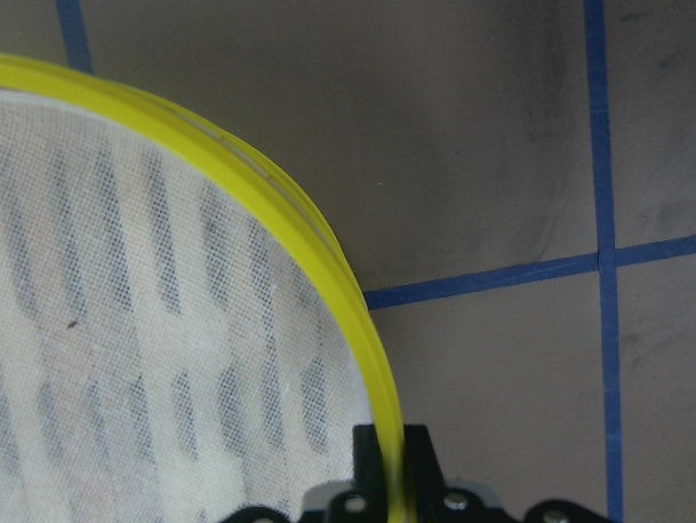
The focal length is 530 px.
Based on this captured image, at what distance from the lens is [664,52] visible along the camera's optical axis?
0.858ft

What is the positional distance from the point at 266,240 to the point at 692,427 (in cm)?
28.3

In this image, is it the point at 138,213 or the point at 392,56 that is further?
the point at 392,56

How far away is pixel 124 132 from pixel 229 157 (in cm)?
5.4

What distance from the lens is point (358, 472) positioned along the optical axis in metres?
0.130

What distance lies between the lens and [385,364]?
13.8 cm

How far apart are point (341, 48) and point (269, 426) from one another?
0.557 ft

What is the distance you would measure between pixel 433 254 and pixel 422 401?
0.260ft

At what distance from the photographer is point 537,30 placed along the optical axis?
25.3 cm

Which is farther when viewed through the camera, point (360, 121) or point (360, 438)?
point (360, 121)

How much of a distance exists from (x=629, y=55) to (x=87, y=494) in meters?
0.307

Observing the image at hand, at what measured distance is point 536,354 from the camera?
0.284m

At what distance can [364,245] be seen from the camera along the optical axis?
0.264 m

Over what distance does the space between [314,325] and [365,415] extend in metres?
0.033

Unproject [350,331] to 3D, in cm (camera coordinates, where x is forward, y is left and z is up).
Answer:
(13.4, -0.1, -1.8)

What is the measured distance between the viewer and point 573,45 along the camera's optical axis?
10.09 inches

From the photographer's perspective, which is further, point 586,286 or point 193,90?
point 586,286

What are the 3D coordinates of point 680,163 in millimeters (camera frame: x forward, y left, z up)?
(273, -174, 51)

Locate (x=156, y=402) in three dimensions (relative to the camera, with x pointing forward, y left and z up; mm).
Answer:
(185, 67, -49)

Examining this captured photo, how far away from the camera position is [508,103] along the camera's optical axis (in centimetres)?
25.8

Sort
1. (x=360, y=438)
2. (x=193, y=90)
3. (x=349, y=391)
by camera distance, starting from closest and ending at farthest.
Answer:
(x=360, y=438) < (x=349, y=391) < (x=193, y=90)

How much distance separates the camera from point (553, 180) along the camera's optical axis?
0.878 feet

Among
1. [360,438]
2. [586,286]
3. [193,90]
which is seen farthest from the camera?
[586,286]
